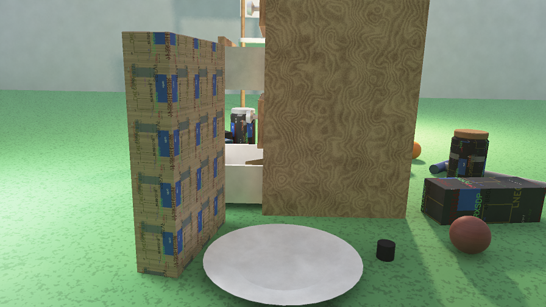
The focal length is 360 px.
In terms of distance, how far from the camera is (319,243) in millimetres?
552

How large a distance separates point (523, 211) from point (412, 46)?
0.370m

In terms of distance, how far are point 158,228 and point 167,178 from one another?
6.9 cm

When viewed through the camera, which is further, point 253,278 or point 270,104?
point 270,104

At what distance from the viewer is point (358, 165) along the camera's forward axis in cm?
65.7

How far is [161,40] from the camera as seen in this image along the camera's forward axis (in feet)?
1.326

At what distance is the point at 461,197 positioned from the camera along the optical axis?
64.6 cm

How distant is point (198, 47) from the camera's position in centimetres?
48.3

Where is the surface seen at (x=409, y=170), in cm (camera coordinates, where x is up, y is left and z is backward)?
(-3.0, -24.8, -65.9)

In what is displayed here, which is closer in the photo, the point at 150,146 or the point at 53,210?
the point at 150,146

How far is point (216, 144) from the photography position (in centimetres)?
57.1

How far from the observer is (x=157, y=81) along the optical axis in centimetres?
41.5

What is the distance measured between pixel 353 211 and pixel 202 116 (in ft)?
1.115

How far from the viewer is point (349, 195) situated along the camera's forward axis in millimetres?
670

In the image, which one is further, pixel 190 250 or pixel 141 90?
pixel 190 250

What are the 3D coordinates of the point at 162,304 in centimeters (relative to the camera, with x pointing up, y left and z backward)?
(-17.3, 12.6, -41.5)

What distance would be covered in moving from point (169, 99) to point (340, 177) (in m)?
0.361
